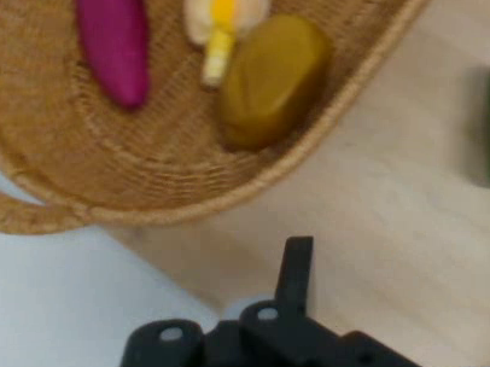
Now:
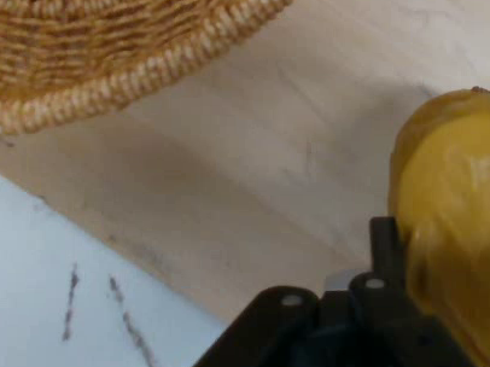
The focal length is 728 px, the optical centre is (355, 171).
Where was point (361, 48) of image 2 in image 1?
[341, 192]
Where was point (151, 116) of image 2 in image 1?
[224, 227]
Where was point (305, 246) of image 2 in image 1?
hidden
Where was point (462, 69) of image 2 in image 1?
[395, 205]
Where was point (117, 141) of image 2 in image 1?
[204, 240]
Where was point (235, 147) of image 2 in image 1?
[269, 245]
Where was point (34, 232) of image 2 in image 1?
[150, 294]
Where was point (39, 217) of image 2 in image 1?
[154, 285]
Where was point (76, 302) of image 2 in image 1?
hidden
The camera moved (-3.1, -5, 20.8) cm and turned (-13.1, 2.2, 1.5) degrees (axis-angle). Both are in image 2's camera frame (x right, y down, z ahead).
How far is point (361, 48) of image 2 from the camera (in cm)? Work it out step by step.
Match in image 1: (341, 192)
Lens distortion: small
Without the rotation = (341, 192) rotated by (13.1, -2.2, -1.5) degrees = (311, 24)
Disparity in x = 311 − 361 = -50 px
Pixels from centre = 311 − 355 = -44 px
Depth = (focal length × move right − pixels from centre × move ahead) ÷ disparity = (728 × (-3.1) − (-44) × 20.8) ÷ (-50) = (-2256.8 − (-915.2)) ÷ (-50) = -1341.6 ÷ (-50) = 26.8 cm
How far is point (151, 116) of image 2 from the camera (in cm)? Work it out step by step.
Match in image 1: (224, 227)
Lens distortion: small
Without the rotation = (224, 227) rotated by (13.1, -2.2, -1.5) degrees = (193, 63)
Disparity in y = 63 − 116 = -53 px
Pixels from centre = 63 − 171 = -108 px
Depth = (focal length × move down − pixels from centre × move ahead) ÷ disparity = (728 × (-5) − (-108) × 20.8) ÷ (-53) = (-3640 − (-2246.4)) ÷ (-53) = -1393.6 ÷ (-53) = 26.3 cm
